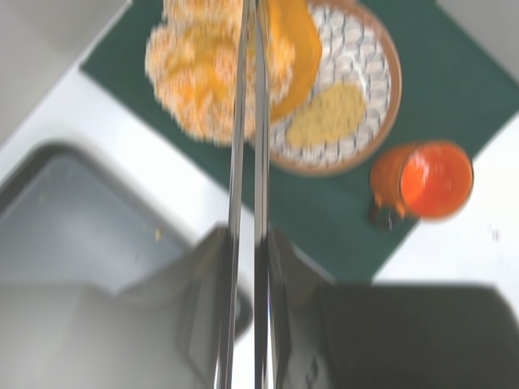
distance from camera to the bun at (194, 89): 8 inches
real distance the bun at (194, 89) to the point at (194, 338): 7 inches
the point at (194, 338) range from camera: 3 inches
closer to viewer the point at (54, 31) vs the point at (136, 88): The point at (54, 31)
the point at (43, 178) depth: 15 inches
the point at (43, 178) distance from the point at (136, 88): 6 inches
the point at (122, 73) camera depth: 15 inches
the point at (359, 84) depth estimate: 15 inches
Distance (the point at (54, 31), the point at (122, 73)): 3 inches
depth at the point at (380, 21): 15 inches
